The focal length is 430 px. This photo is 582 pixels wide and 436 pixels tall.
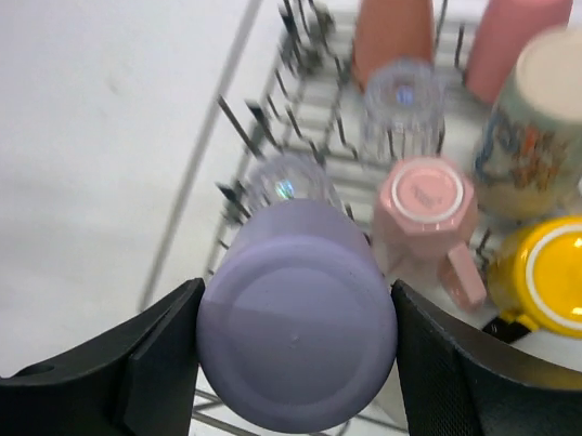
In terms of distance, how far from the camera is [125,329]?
102 millimetres

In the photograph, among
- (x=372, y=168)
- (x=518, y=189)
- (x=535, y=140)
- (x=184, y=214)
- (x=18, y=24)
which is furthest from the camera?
(x=18, y=24)

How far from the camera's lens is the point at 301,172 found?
33.6 centimetres

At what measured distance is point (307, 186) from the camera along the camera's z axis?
330 millimetres

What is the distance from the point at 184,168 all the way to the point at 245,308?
1.390ft

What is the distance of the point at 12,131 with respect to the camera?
0.60 m

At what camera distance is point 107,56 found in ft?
1.98

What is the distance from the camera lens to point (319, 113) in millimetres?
500

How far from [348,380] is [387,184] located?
0.20 m

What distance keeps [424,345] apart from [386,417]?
1.105 ft

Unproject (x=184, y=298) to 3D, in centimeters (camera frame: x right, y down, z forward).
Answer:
(-3.2, 2.4, 13.0)

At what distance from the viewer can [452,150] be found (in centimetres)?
44.8

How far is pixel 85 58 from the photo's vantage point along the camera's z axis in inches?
24.06

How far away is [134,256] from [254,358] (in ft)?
1.36

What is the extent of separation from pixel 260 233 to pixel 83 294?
44.3 centimetres

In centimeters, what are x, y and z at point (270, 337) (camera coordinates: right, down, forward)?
(-0.6, 3.4, 12.0)

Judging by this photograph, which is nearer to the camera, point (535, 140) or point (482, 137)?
point (535, 140)

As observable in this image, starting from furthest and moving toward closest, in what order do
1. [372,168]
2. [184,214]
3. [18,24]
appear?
[18,24] > [184,214] > [372,168]

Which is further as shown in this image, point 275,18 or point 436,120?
point 275,18

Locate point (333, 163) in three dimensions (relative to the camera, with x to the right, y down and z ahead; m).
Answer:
(0.047, -0.060, 0.475)

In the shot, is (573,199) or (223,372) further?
(573,199)

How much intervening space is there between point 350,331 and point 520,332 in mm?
231

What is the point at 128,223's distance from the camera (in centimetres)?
51.4
